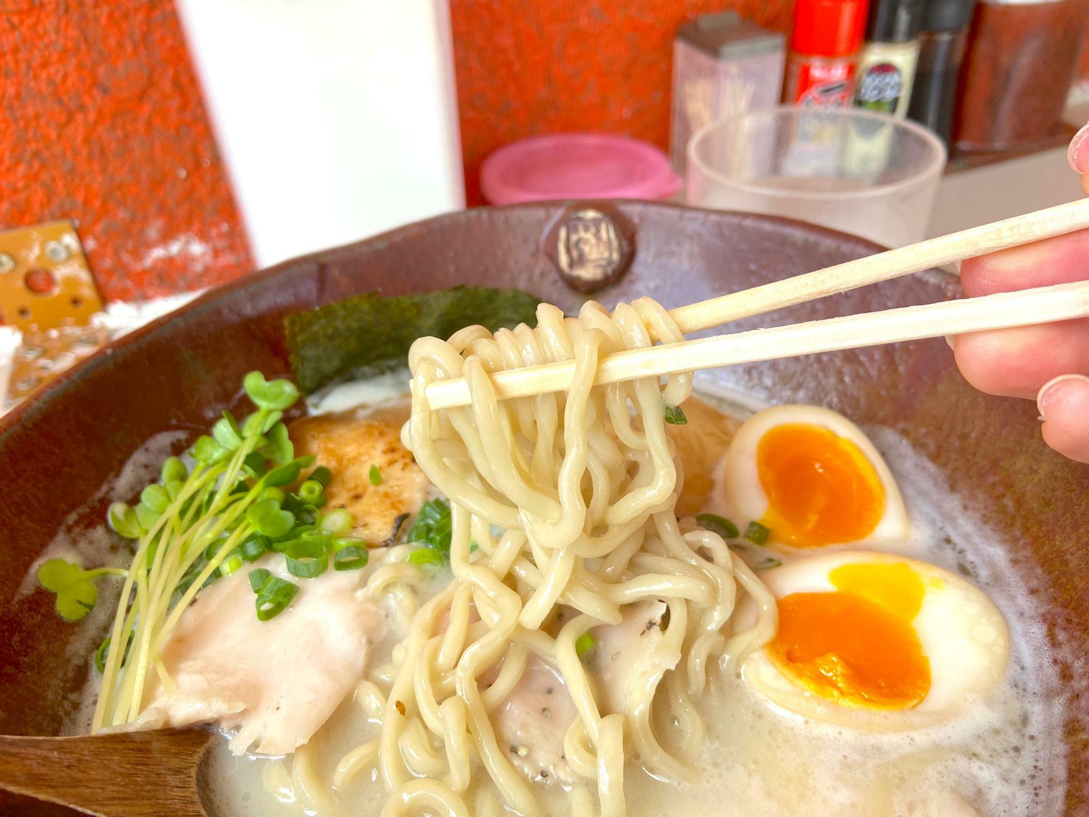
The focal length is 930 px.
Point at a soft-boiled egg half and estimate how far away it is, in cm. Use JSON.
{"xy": [875, 640], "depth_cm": 19.2}
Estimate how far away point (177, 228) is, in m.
0.294
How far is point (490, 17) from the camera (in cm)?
29.8
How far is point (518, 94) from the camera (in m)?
0.322
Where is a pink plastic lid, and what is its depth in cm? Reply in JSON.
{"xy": [576, 170], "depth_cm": 33.2}
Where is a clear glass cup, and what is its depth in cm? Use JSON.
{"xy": [820, 169], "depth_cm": 32.6}
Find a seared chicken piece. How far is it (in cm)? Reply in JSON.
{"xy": [268, 658], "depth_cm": 19.8}
